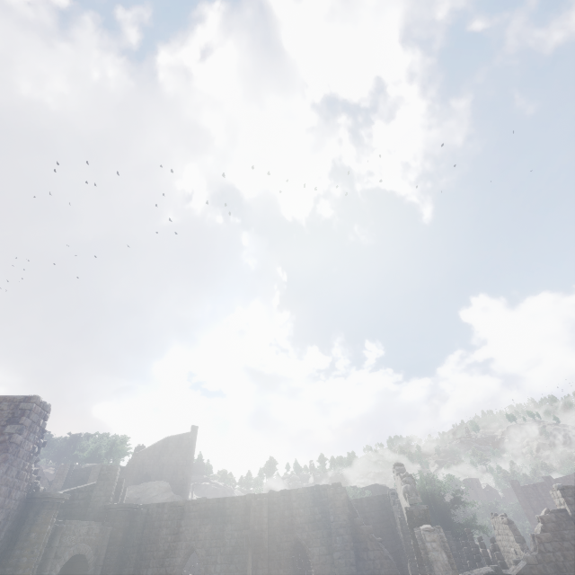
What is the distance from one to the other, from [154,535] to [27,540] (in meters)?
8.62

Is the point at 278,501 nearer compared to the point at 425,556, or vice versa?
the point at 425,556

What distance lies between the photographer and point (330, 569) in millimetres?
17812

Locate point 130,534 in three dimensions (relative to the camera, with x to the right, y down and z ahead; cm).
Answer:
(-1156, 1819, 2120)

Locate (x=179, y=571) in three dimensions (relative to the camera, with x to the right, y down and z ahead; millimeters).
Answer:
(-7302, 19179, 19391)

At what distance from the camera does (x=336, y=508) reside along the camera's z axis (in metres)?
19.4

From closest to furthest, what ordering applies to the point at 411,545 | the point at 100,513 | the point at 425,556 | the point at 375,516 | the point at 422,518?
the point at 425,556 < the point at 422,518 < the point at 411,545 < the point at 100,513 < the point at 375,516

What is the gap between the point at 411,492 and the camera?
13.2m

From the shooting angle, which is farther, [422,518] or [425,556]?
[422,518]

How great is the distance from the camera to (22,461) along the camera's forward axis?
15.5 metres

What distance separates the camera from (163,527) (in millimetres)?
21203

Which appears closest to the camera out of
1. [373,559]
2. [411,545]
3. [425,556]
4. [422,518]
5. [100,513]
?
[425,556]

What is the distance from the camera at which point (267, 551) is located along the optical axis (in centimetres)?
1880

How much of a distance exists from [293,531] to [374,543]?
524 cm

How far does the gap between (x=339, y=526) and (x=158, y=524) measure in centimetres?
1341

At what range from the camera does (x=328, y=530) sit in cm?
1900

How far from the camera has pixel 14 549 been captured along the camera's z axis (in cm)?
1475

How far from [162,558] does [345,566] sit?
498 inches

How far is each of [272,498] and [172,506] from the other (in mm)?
8013

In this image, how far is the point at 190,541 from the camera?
20281mm

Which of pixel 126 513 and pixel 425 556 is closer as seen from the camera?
pixel 425 556

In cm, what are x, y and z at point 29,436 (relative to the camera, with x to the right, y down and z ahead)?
(-1426, 821, 1587)

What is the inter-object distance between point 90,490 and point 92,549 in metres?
4.36
